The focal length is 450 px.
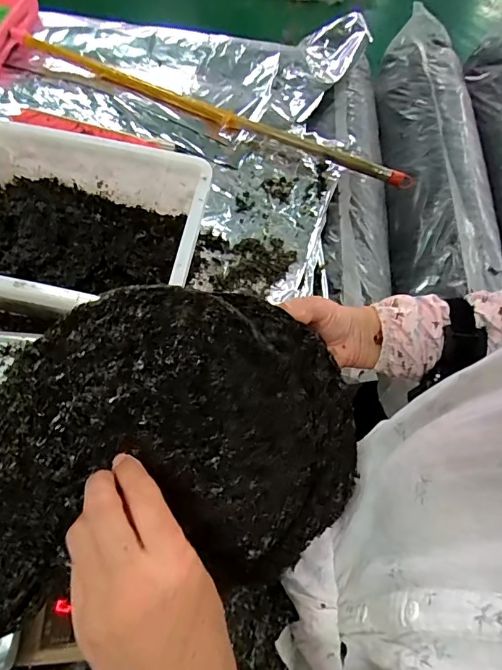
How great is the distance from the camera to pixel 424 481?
0.271 metres

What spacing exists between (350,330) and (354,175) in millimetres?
526

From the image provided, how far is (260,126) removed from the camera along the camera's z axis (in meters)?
0.821

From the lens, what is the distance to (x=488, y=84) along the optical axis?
115.6 cm

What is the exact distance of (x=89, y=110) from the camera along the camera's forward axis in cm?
79.9

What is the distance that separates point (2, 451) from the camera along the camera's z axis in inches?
10.38

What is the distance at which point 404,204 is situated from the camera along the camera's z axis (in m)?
0.897

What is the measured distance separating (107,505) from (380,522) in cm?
18.2

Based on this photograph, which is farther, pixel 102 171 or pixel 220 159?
pixel 220 159

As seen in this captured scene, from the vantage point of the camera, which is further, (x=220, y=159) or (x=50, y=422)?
(x=220, y=159)

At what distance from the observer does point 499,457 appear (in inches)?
9.58

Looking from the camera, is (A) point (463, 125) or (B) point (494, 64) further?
(B) point (494, 64)

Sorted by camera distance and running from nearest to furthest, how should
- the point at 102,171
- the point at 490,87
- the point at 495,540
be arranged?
the point at 495,540, the point at 102,171, the point at 490,87

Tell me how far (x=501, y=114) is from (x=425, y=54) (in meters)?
0.224

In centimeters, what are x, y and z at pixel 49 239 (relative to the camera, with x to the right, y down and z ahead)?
(-27.6, -13.0, 58.7)

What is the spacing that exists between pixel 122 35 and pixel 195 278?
657 millimetres

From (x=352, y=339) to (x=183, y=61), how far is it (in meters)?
0.803

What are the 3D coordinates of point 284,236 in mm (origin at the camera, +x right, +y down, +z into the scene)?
(54, -164, 752)

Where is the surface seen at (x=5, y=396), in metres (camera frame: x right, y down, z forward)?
(-0.152, 0.038, 0.265)

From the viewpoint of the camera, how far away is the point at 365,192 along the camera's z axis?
0.866 metres

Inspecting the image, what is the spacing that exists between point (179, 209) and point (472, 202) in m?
0.545

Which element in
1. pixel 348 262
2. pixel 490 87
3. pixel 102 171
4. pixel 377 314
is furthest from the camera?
pixel 490 87

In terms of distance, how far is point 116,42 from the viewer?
937 millimetres
